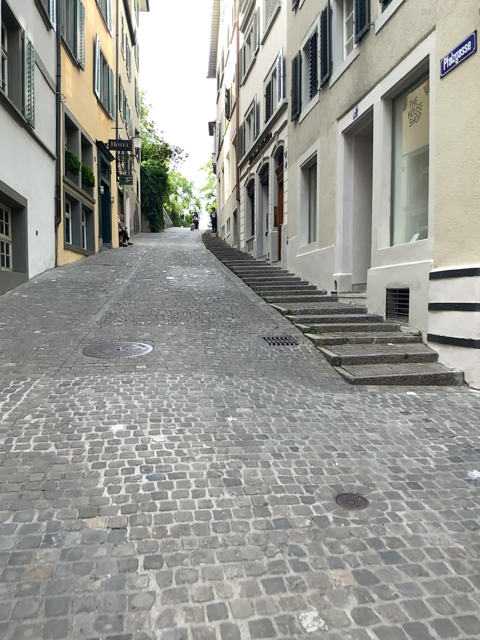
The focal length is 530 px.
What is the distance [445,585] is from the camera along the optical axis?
2.16 metres

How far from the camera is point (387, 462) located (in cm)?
333

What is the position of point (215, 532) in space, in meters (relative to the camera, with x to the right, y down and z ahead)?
(-0.11, 1.02, 2.46)

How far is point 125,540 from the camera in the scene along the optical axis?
2365 mm

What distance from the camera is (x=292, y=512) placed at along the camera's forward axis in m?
2.67

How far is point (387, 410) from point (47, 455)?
2.64 meters

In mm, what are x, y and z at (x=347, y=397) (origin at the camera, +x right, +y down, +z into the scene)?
(940, 732, 4598)

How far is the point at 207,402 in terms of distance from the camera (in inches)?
165

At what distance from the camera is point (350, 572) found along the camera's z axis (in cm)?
221

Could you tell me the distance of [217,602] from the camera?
200 cm

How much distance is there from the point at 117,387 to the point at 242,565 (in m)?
2.40

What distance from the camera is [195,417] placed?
3.86m

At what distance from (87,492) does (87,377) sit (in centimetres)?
189

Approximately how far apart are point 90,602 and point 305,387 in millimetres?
3047

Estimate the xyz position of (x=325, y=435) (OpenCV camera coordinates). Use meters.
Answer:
(0.60, 0.85, 3.70)

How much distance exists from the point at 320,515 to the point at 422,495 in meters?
0.67

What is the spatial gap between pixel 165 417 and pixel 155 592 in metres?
1.83

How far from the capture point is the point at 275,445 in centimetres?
347
